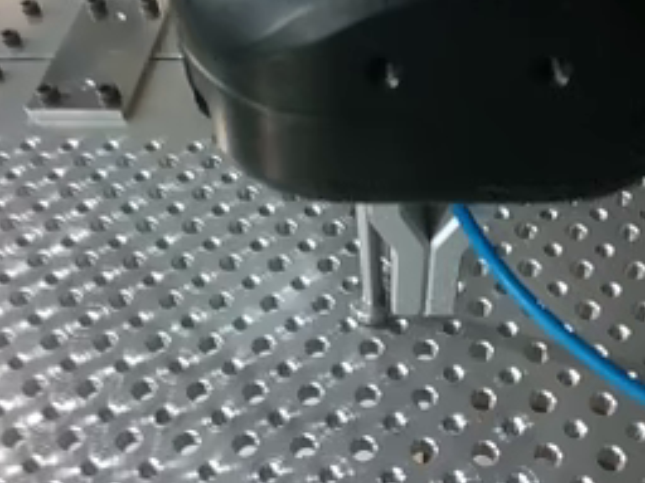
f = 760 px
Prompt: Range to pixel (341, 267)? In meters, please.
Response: 0.307 metres.

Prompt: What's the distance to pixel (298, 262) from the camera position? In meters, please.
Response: 0.310 metres.

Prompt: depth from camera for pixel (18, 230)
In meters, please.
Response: 0.337 metres.

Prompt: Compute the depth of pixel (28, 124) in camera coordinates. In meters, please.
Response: 0.386 metres.

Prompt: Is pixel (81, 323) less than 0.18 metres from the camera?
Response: No.

